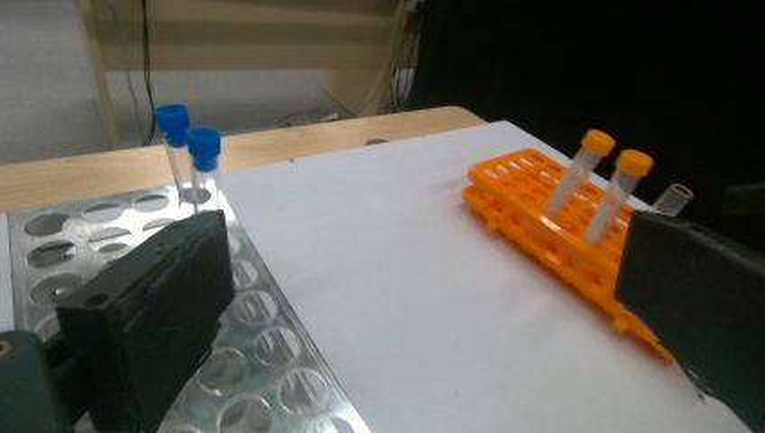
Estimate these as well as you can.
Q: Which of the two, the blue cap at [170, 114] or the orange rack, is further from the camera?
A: The orange rack.
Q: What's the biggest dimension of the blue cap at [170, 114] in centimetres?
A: 2.1 centimetres.
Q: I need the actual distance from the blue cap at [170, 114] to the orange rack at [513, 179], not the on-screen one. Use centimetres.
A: 30.9 centimetres.
